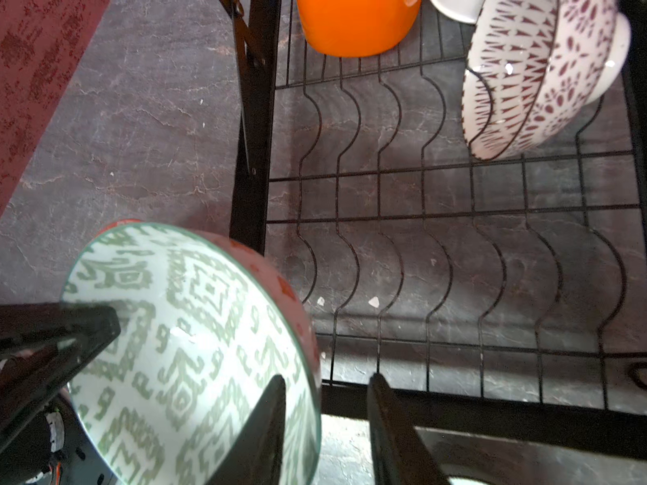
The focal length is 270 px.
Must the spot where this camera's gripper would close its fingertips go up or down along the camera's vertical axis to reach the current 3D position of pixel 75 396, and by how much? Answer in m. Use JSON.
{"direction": "down", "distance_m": 0.018}

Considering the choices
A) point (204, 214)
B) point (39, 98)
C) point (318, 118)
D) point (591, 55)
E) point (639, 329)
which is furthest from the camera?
point (39, 98)

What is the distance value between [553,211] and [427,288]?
10.8 cm

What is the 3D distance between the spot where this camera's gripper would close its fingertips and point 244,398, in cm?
6.6

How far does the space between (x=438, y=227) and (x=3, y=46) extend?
1.962ft

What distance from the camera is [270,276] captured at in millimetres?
96

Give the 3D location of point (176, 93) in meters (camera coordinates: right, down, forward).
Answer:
(-0.182, -0.173, 0.332)

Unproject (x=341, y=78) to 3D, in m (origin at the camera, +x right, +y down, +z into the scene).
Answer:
(0.018, -0.153, 0.268)

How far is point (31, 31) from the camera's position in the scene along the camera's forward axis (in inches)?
14.98

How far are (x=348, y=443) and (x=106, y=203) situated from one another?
368 millimetres

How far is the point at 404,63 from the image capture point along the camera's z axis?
25.8 centimetres

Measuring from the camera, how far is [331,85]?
27.6 cm

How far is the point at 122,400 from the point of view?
0.135 meters

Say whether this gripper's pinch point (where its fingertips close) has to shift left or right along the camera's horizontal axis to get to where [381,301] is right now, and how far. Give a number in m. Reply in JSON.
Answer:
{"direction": "right", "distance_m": 0.051}

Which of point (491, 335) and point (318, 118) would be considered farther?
point (318, 118)

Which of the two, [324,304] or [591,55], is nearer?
[591,55]

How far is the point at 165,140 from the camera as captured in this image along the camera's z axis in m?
0.326

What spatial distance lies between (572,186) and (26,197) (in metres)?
0.626

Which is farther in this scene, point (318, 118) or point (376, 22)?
point (318, 118)

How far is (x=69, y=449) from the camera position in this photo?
0.897 feet

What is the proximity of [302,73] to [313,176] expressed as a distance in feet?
0.365

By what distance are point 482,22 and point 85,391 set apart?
327 millimetres

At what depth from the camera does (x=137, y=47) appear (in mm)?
362

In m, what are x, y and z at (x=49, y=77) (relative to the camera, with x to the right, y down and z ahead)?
(-0.424, -0.239, 0.415)

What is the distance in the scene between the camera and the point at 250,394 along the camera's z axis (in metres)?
0.141

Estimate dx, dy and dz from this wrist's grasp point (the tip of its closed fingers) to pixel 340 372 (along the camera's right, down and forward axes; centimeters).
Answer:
(1.6, 5.7, 14.2)

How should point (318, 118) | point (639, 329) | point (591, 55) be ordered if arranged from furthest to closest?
point (318, 118), point (639, 329), point (591, 55)
